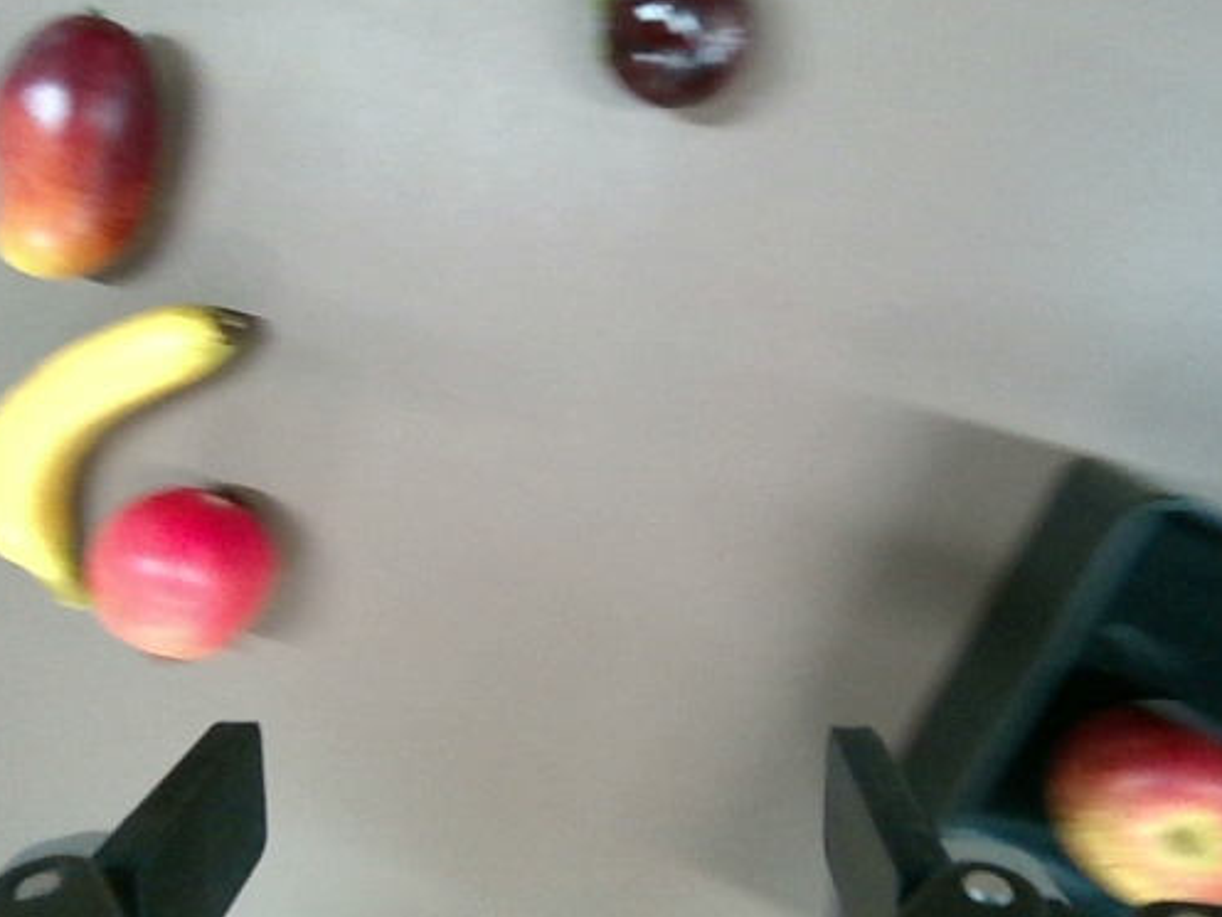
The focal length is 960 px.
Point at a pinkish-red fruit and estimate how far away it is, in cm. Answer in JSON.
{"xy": [183, 573], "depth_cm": 42.2}
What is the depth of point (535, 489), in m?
0.447
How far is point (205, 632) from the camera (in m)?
0.432
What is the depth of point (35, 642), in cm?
52.8
